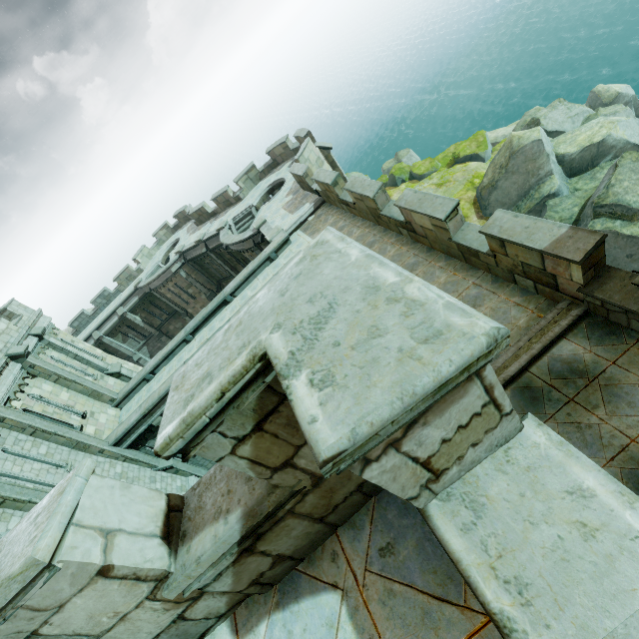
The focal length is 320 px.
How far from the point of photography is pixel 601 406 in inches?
223

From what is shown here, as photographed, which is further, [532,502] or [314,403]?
[532,502]

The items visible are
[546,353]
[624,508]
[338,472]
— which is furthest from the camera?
[546,353]

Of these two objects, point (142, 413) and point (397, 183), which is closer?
point (142, 413)

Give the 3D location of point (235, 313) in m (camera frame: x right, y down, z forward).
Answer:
(-4.10, -0.32, 15.52)

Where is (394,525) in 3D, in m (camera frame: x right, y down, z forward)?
(0.52, 1.41, 2.19)

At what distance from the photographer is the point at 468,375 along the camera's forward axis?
3.36 ft

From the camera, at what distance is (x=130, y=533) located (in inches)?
77.7

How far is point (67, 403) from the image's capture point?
1609 cm

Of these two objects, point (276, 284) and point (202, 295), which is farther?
point (202, 295)

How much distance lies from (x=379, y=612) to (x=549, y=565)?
134 cm

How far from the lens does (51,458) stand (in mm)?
13484

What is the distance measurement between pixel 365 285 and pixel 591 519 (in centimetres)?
118

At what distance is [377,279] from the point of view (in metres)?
1.34

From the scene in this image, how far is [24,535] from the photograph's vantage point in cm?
180

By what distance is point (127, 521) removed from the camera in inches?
79.0

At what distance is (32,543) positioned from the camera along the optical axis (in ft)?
5.32

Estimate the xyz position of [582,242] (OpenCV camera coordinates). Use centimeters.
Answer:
(482, -142, 586)

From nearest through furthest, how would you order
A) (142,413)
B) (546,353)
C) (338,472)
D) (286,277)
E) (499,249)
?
1. (338,472)
2. (286,277)
3. (546,353)
4. (499,249)
5. (142,413)

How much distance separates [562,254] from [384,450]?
6799 mm

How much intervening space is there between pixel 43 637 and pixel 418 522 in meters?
2.27

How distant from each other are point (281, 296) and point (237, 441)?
2.49 ft

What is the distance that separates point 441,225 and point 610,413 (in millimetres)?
5760
